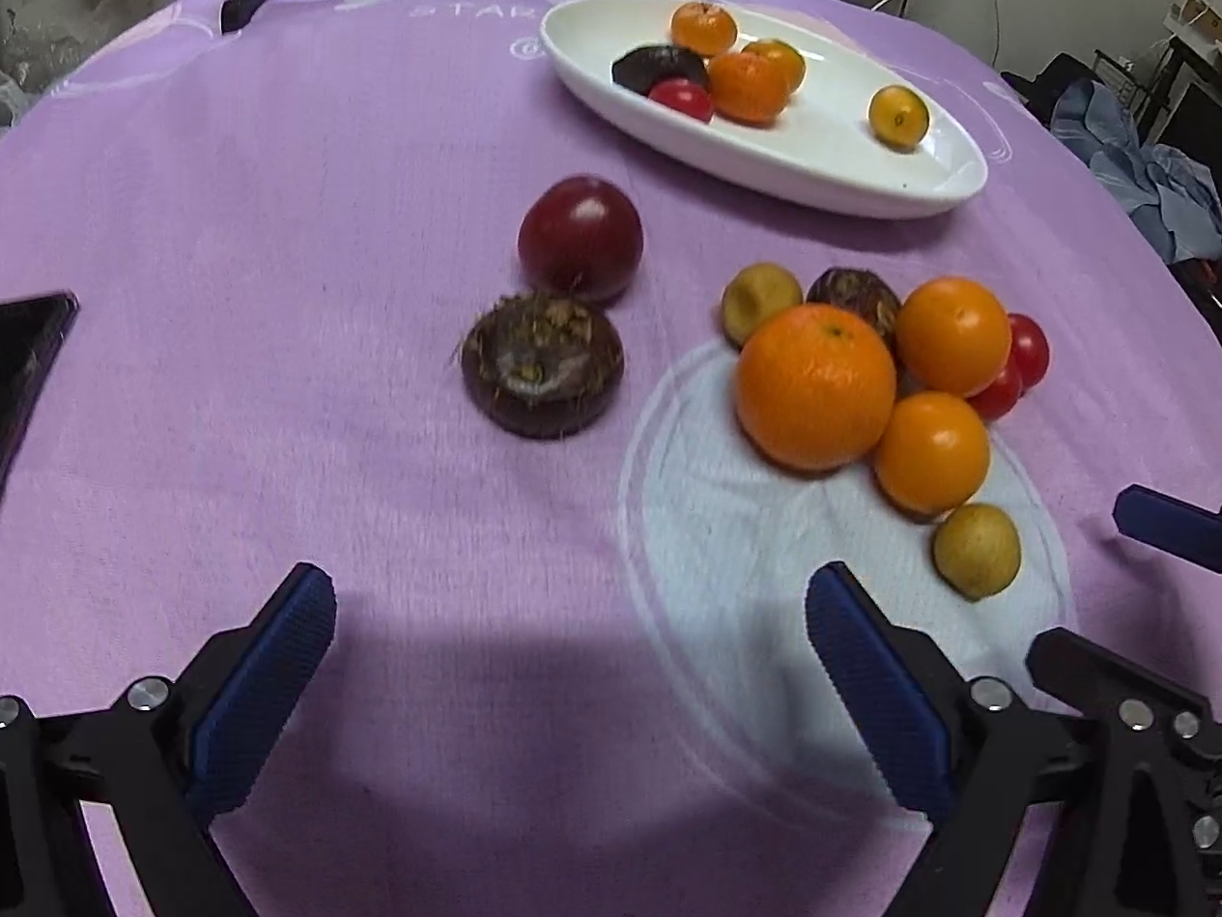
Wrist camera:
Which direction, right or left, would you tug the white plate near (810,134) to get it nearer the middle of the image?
Left
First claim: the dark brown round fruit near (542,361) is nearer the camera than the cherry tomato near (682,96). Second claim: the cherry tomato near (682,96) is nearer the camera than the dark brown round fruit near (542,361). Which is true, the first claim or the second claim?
The first claim
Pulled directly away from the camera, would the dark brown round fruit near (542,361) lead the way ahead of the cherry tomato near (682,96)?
No
